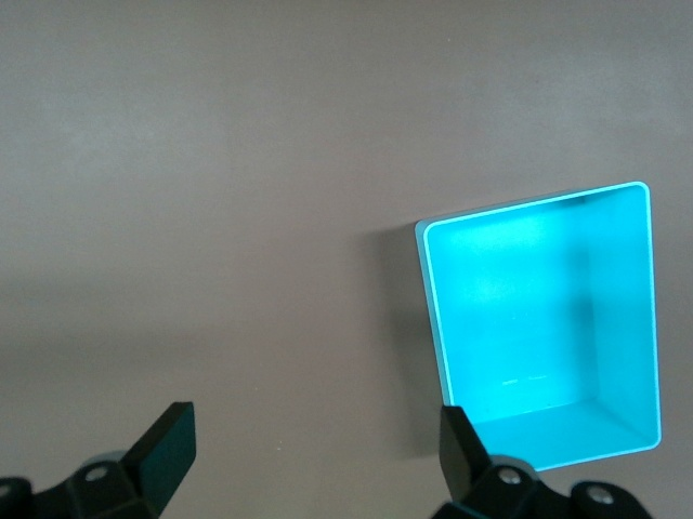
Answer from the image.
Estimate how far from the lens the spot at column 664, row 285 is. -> 56.4 cm
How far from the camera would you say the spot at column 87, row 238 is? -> 52.0 cm
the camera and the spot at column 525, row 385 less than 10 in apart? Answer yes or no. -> no
